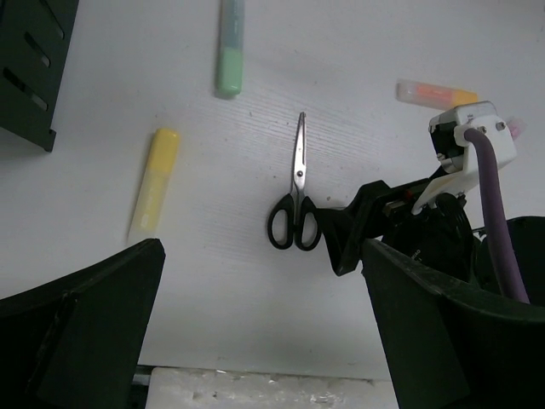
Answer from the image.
How far left/right must the TCP travel to sit in line with the black slatted organiser at (37, 27), in cm?
16.1 cm left.
Forward gap along the approach axis between gripper tips and the black slatted organiser at (37, 27), in cm?
16.4 cm.
